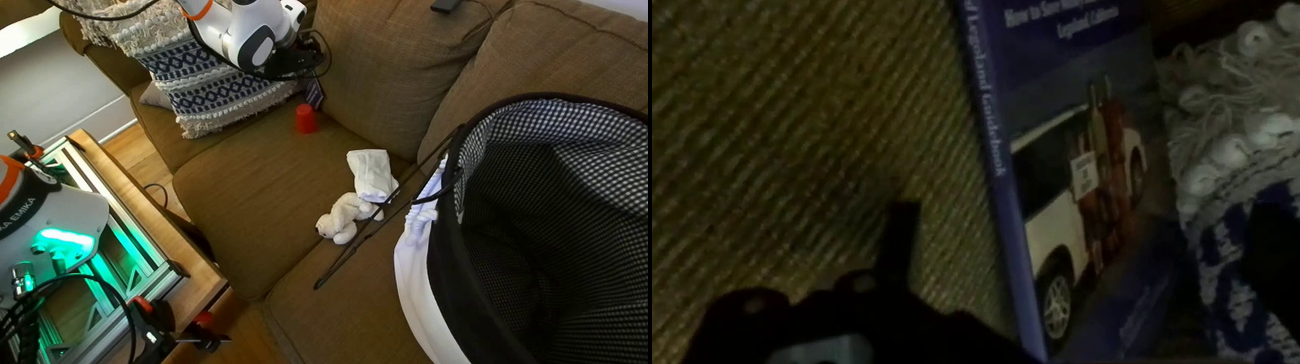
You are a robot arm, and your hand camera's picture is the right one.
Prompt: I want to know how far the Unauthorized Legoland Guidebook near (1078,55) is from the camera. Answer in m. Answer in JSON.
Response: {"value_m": 0.214}

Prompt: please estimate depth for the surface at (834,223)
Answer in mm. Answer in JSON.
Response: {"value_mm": 146}

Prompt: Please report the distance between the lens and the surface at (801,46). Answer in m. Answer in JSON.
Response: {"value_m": 0.137}

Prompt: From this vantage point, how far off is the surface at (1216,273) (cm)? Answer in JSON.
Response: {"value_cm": 27.1}

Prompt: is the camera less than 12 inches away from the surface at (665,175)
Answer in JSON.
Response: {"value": true}

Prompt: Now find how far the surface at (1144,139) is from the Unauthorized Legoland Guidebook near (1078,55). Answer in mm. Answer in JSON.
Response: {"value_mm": 77}

